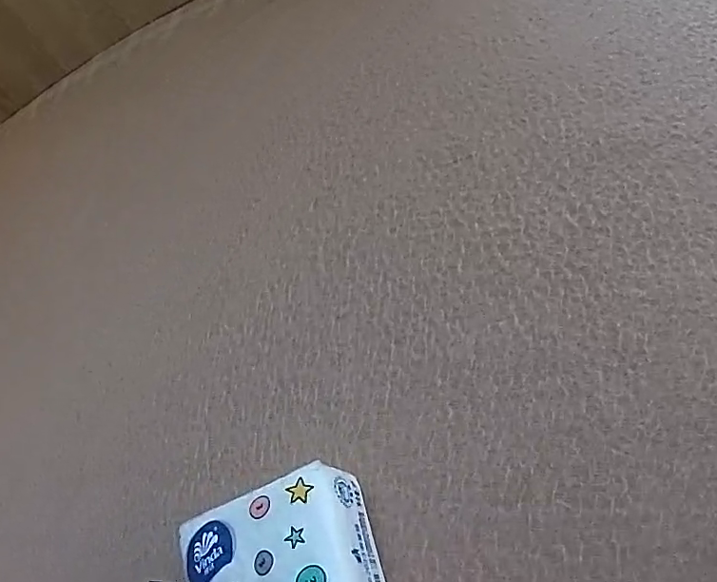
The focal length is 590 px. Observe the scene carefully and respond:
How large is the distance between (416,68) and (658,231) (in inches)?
4.95

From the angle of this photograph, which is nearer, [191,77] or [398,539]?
[398,539]

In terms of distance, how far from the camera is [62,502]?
8.70 inches

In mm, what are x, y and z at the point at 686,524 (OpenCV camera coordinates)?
(78, 51, 115)

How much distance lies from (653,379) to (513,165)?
0.281ft

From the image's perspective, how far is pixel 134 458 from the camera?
0.21m

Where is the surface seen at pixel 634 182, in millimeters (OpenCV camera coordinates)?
(83, -37, 165)

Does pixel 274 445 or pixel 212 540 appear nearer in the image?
pixel 212 540

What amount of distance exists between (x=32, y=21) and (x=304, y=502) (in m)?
0.51

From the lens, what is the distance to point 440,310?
0.17 metres

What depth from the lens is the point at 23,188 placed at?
40.4cm

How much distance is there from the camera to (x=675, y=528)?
11.6 centimetres

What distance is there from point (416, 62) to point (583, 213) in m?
0.11

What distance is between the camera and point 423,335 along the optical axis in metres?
0.17

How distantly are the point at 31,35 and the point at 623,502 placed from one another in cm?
56.9

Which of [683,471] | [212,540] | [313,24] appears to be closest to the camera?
[683,471]

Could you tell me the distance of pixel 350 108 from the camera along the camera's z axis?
24.1 centimetres

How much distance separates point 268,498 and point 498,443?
0.06 metres

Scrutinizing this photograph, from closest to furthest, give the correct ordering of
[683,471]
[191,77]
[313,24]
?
[683,471] → [313,24] → [191,77]

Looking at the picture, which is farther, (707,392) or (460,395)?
(460,395)

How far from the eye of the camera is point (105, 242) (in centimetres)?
29.1

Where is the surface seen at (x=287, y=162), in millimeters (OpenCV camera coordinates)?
(-29, -55, 243)

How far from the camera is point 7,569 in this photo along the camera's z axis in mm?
225
